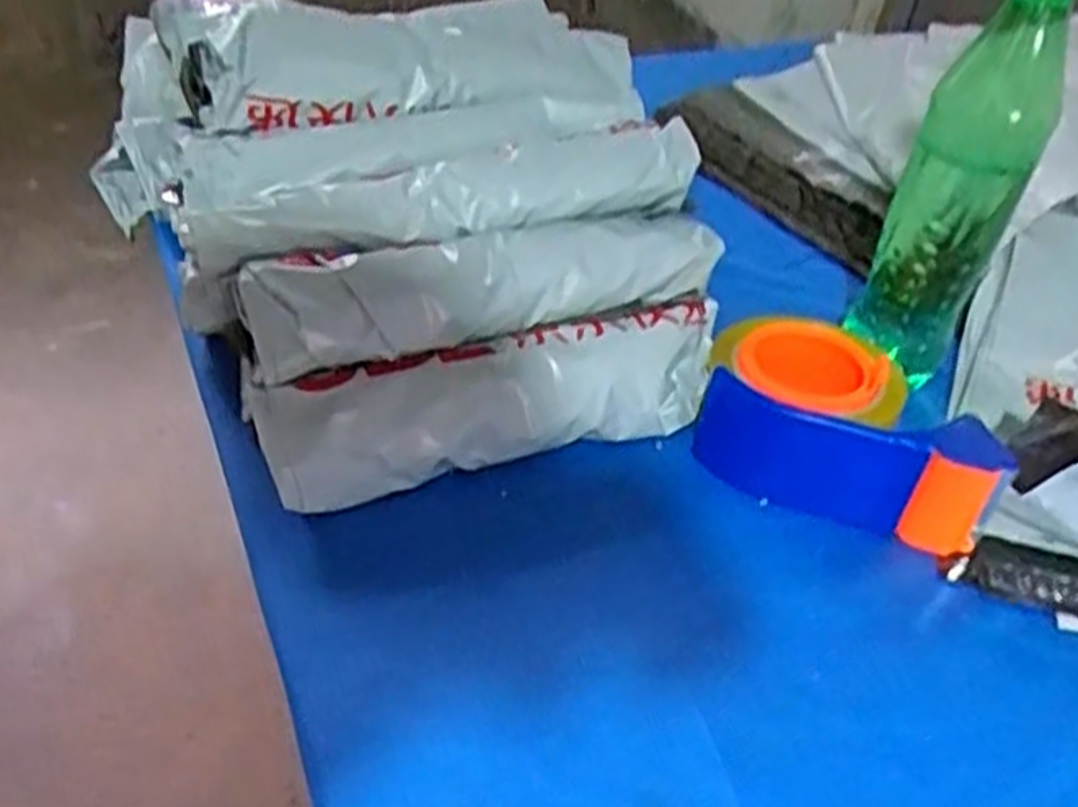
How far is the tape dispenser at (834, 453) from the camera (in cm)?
53.8
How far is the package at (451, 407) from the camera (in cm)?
53.3
